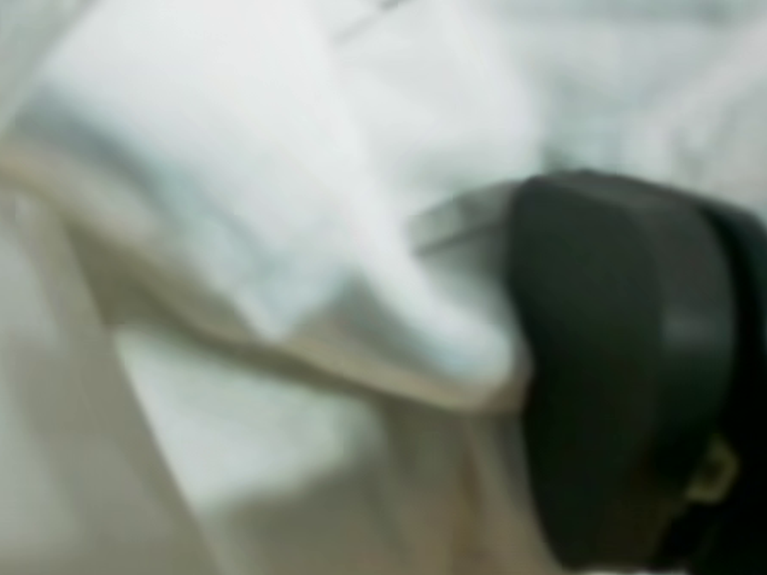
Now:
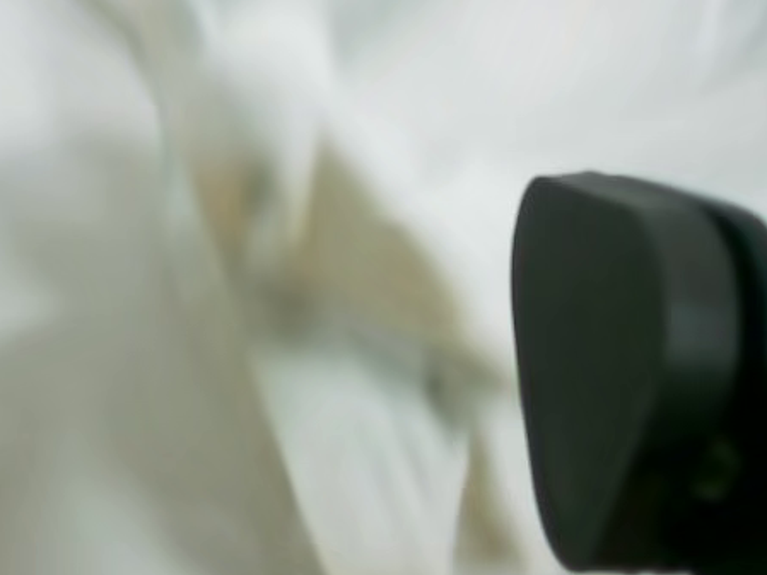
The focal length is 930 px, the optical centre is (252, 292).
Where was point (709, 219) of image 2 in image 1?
on the gripper
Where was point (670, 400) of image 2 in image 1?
on the gripper
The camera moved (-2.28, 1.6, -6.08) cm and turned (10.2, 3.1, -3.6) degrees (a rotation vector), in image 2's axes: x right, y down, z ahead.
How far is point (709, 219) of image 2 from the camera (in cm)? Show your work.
In image 1: it moves with the camera, so can't triangulate
Depth ≈ 7.8 cm
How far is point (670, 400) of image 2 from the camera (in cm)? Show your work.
In image 1: it moves with the camera, so can't triangulate
Depth ≈ 7.3 cm
